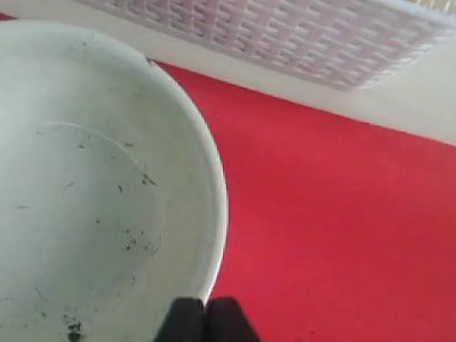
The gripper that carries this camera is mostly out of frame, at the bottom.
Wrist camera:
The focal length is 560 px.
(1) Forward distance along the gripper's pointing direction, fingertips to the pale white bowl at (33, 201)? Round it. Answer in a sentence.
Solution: The axial distance from the jaws to the pale white bowl at (33, 201) is 4 in.
